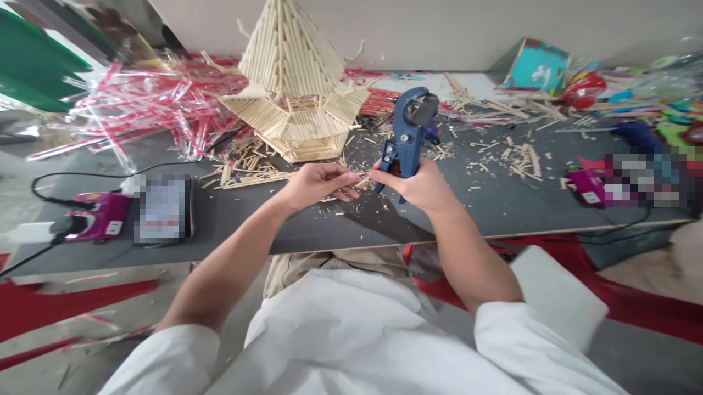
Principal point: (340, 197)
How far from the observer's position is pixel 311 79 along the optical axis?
0.679ft

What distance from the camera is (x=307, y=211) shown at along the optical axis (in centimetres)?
32.2

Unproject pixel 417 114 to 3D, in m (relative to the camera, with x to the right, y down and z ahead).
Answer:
(0.082, -0.117, 0.183)

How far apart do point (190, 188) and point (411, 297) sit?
48.6cm

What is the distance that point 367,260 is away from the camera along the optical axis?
368 millimetres

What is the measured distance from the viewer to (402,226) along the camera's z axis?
0.32 meters

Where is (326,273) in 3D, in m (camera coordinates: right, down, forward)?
(-0.025, 0.193, 0.332)

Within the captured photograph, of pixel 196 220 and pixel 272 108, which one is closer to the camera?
pixel 272 108

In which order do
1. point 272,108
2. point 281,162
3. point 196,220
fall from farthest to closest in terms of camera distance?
point 281,162 → point 196,220 → point 272,108

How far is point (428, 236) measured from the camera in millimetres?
318

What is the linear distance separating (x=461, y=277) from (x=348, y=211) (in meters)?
0.22

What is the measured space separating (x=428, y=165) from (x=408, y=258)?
2.536ft

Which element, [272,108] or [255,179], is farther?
[255,179]

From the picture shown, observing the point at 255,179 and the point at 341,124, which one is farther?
the point at 255,179

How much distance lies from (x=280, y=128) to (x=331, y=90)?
0.311 feet

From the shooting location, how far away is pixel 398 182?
0.24 metres

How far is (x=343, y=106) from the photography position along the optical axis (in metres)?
0.29

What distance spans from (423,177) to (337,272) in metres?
0.28

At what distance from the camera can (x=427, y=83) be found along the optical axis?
1.563 ft

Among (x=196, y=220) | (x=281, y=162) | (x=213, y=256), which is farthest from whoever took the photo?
(x=281, y=162)

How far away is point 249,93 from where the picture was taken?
0.28 meters

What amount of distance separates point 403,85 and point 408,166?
17.30 inches

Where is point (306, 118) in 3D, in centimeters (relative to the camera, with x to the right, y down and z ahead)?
(-5.2, -16.4, 26.7)
